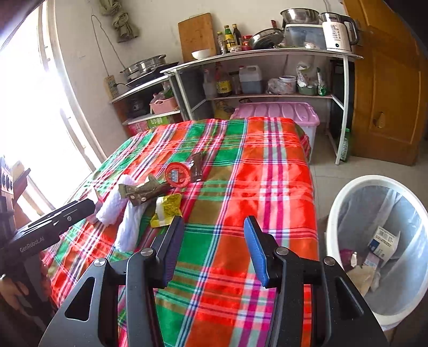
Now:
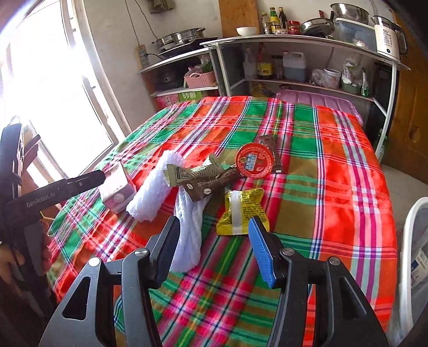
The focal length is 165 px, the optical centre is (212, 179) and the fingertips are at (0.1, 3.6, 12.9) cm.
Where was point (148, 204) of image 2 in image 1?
[111, 213]
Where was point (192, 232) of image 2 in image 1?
[133, 227]
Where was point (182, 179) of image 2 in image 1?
[128, 193]
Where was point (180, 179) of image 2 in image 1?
[127, 193]
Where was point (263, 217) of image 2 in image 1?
[177, 212]
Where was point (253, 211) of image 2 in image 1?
[170, 209]
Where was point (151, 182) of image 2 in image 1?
[111, 198]
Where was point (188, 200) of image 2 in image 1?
[131, 206]
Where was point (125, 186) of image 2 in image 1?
[96, 203]
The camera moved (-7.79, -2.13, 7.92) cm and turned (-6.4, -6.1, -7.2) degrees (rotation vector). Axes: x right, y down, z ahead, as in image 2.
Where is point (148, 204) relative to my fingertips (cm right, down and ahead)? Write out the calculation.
Match in image 1: (111, 213)
Lens distortion: too large to triangulate
Estimated depth: about 17.6 cm
Right of the camera: about -7.3 cm
Down from the camera: about 2.8 cm
From the fingertips = (right, down, depth) - fingertips = (-7.3, 2.8, 17.6) - (0.1, 3.6, 12.9) = (-7.4, -0.8, 4.7) cm
Would closing now pinch that exact spot? no
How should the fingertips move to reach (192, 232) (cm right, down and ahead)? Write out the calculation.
Match in image 1: (133, 227)
Lens distortion: too large to triangulate
Estimated depth: about 14.4 cm
Right of the camera: about -1.9 cm
Down from the camera: about 4.8 cm
From the fingertips = (right, down, depth) - fingertips = (-1.9, 4.8, 14.4) - (0.1, 3.6, 12.9) = (-2.0, 1.2, 1.5) cm
Would closing now pinch that exact spot? maybe
